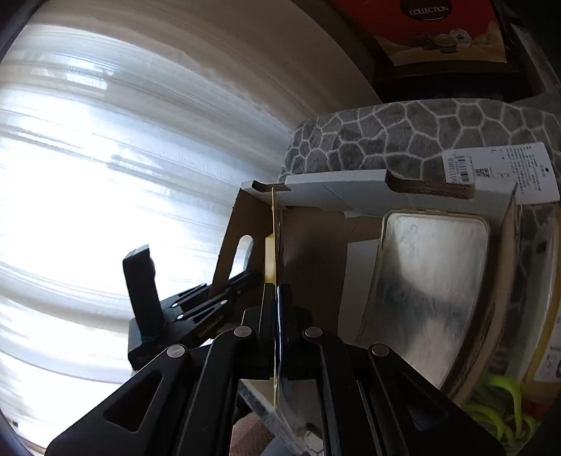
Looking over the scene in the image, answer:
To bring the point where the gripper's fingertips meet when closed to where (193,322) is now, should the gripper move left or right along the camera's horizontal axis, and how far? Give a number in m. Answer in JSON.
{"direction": "left", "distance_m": 0.079}

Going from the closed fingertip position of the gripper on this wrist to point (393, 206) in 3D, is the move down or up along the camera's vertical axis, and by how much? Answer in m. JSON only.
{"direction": "up", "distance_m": 0.055}

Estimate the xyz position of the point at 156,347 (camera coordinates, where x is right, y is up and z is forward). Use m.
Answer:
(-0.108, -0.105, 0.155)

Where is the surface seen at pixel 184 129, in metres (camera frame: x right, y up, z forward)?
(-0.157, 0.179, 0.321)

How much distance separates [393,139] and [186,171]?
0.353m

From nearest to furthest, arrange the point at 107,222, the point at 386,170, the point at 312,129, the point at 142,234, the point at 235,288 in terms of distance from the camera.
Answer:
the point at 386,170
the point at 235,288
the point at 312,129
the point at 107,222
the point at 142,234

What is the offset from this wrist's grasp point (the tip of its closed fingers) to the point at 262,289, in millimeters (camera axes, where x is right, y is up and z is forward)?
(-18, -36, 139)

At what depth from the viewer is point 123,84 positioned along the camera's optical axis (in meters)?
0.205

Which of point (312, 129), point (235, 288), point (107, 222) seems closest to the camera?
point (235, 288)

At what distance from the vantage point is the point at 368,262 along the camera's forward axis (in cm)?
16.9

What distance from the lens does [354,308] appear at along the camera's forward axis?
0.167m

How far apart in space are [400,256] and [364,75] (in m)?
0.536

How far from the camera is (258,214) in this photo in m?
0.265

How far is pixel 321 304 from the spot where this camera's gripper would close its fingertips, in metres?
0.084

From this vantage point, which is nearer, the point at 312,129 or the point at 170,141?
the point at 312,129

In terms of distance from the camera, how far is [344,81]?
14.32 inches

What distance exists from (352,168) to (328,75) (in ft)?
0.959

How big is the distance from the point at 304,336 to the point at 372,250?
0.387ft

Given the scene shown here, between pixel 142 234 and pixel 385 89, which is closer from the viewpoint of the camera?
pixel 142 234

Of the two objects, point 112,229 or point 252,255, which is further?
point 112,229

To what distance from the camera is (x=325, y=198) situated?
0.182m

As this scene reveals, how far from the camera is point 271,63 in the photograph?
0.277 meters

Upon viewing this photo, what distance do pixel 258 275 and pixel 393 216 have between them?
0.181 metres

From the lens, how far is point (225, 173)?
0.411 meters

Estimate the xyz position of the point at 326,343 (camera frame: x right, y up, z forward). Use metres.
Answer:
(0.019, -0.042, 0.072)

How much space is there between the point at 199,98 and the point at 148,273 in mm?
262

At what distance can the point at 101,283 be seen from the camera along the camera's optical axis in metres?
0.344
